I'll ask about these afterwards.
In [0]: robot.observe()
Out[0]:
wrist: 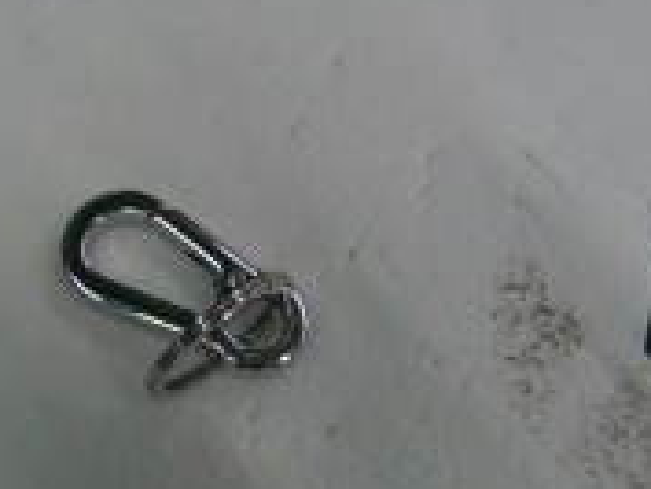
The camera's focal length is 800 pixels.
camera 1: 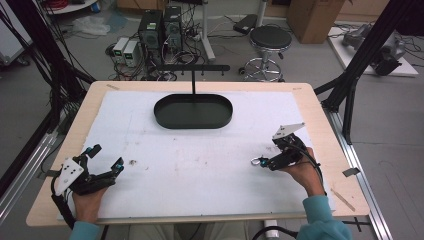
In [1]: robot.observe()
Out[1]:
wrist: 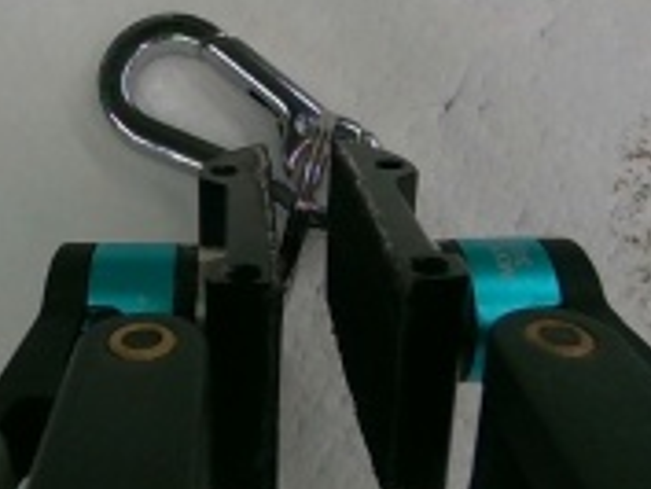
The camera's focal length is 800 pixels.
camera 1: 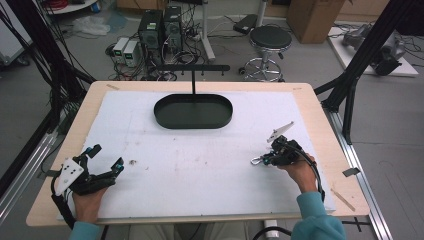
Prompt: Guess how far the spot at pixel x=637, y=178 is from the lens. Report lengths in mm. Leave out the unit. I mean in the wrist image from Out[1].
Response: 136

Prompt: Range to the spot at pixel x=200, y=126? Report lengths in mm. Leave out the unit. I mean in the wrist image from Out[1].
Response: 129

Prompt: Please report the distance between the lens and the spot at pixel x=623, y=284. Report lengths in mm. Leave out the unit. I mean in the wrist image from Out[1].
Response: 134

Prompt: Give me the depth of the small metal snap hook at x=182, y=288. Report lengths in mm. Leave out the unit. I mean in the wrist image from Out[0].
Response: 153

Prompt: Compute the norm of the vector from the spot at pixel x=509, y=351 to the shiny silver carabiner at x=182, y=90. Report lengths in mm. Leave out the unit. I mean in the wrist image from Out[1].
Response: 78

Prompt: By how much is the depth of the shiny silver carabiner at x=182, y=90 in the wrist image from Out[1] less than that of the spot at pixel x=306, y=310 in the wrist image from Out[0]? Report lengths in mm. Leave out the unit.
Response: 26

